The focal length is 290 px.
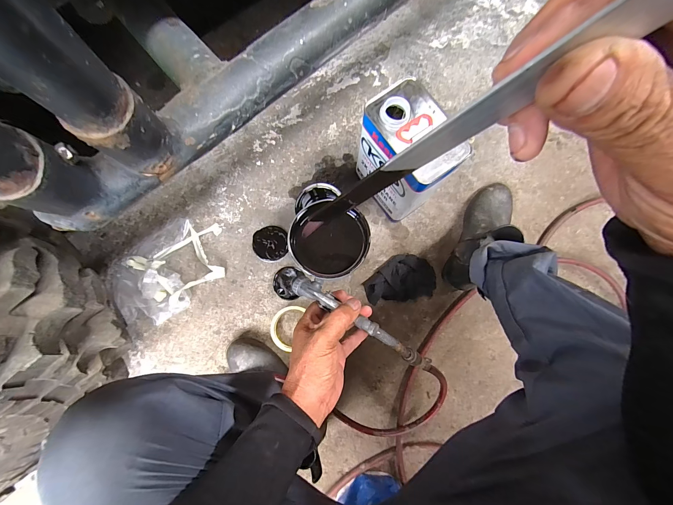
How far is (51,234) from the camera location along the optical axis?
40.1 cm

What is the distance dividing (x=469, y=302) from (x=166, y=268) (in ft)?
2.220

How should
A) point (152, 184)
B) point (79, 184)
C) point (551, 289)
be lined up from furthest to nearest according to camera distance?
point (551, 289), point (152, 184), point (79, 184)

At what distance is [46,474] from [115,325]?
220mm

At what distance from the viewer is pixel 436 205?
68.5 centimetres

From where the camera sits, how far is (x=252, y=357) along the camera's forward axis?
1.976 ft

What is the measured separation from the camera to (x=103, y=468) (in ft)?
0.751

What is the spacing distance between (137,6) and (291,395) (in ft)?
1.385

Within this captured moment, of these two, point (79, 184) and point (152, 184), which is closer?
point (79, 184)

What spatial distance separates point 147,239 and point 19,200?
0.535 meters

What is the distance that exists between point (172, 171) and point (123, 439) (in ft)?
0.760

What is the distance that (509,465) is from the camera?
0.275 meters

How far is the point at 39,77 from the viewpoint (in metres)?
0.140

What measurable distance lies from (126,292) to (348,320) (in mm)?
516

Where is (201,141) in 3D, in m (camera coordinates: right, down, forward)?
(-0.122, -0.101, 0.262)

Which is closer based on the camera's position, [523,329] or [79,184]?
[79,184]

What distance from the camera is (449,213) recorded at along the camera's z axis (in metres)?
0.679

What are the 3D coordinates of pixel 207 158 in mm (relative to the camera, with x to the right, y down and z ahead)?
(-316, -229, 711)

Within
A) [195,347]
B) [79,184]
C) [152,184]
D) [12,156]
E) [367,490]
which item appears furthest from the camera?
[195,347]

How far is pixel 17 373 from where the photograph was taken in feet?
0.964

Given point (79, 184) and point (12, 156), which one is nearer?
point (12, 156)

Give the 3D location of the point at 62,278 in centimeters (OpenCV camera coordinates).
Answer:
(-31.7, 3.0, 33.6)

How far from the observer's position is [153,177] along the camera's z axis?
0.257 m
